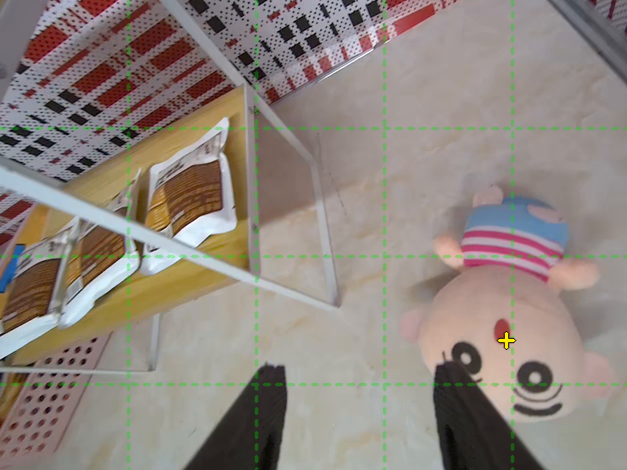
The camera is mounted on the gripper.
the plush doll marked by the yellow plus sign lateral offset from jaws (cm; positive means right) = 10.4
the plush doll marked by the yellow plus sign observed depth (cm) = 23.4
